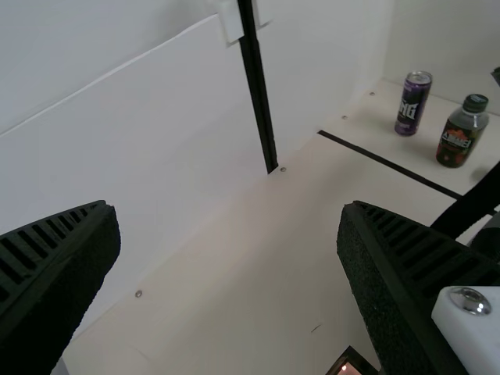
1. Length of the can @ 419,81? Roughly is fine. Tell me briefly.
The actual length of the can @ 419,81 is close to 16 centimetres.
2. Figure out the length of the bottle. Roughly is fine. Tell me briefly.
At its longest, the bottle measures roughly 16 centimetres.
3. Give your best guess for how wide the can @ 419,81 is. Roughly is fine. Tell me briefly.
To grasp the can @ 419,81, the gripper must open about 5 centimetres.
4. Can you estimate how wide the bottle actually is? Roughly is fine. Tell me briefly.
The real-world width of the bottle is close to 7 centimetres.
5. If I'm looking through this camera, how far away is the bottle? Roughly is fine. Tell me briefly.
In camera coordinates, the bottle has a depth of 61 centimetres.
